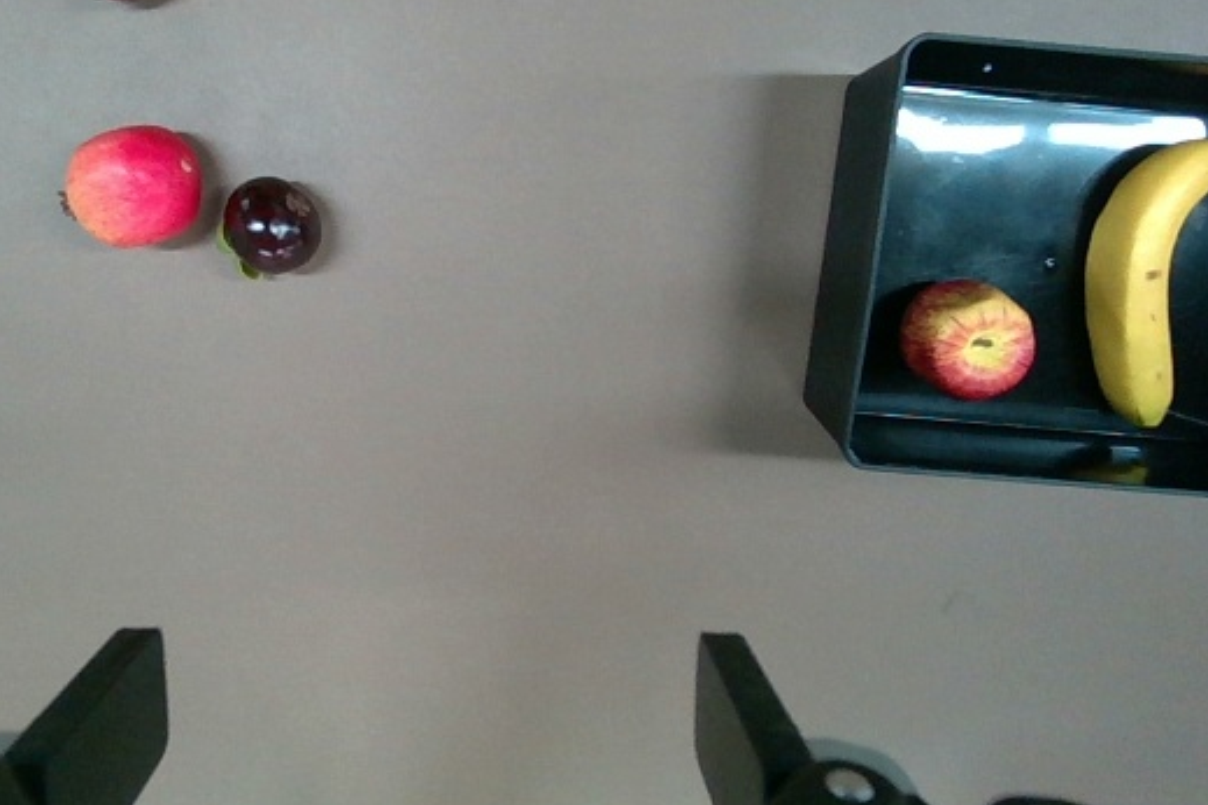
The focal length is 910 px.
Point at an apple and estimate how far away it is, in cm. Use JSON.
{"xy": [969, 340], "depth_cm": 53.6}
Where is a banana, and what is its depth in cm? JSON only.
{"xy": [1127, 264], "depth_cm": 55.2}
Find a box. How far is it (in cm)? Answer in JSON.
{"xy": [983, 152], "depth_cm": 58.1}
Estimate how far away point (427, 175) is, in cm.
59.0
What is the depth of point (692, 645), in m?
0.643
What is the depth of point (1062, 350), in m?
0.601
